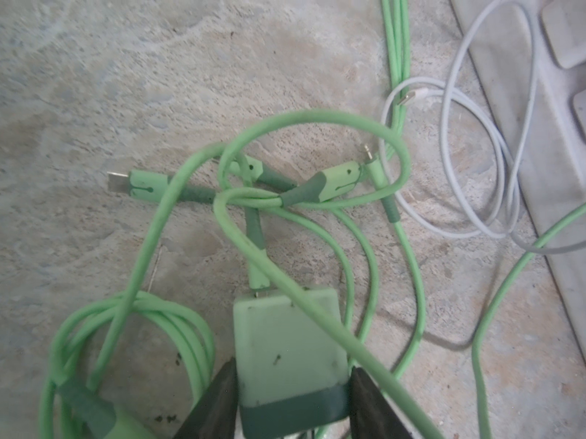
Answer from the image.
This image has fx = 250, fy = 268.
What's the depth to the spot at pixel (42, 384)? Reply in plain English. Answer: I'd say 8.6 cm.
Which is nearest the camera out of the spot at pixel (330, 35) and the spot at pixel (298, 346)? Reply in plain English. Answer: The spot at pixel (298, 346) is closer to the camera.
Which would the camera see as farther away: the spot at pixel (483, 258) or the spot at pixel (353, 421)? Reply in plain English. Answer: The more distant is the spot at pixel (483, 258).
